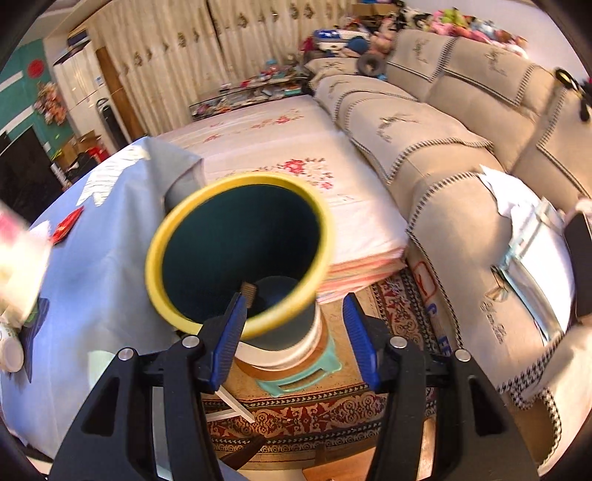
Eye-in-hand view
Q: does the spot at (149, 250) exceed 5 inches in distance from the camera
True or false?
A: True
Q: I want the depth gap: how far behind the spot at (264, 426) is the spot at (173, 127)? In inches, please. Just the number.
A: 65.9
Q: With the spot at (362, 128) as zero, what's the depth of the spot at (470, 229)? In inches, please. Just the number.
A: -19.6
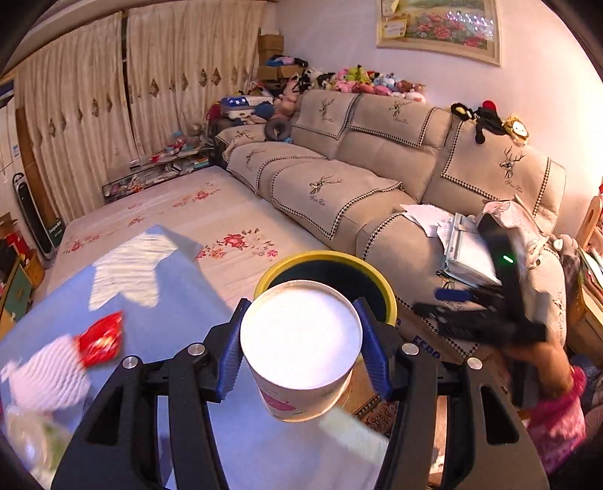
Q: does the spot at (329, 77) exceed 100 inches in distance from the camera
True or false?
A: False
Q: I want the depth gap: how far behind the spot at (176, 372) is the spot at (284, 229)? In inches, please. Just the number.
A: 50.5
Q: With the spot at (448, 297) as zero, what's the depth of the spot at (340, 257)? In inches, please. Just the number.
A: 6.9
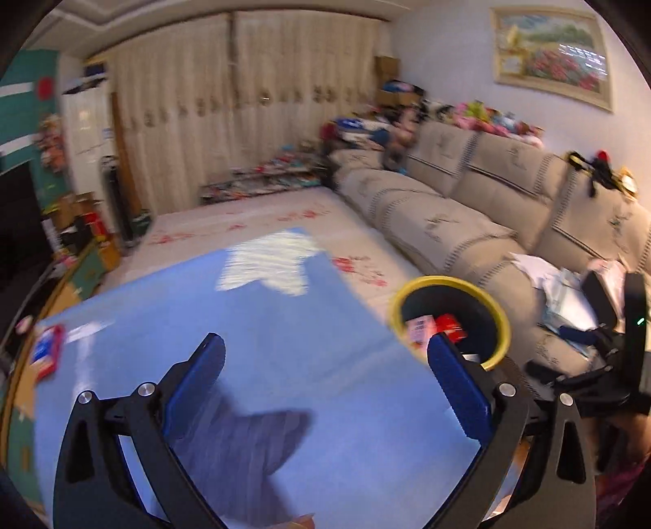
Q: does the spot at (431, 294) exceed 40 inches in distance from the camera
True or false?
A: False
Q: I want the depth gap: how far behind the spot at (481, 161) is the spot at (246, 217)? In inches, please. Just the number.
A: 23.5
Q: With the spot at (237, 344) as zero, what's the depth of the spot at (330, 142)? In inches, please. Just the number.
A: 76.7
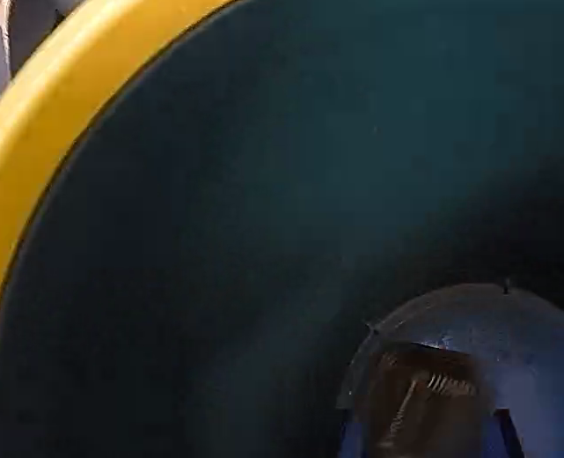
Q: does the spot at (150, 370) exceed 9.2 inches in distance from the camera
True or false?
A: False
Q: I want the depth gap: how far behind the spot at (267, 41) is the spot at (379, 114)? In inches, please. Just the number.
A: 0.9
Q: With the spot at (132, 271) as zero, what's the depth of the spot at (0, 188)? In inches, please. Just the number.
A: -1.2
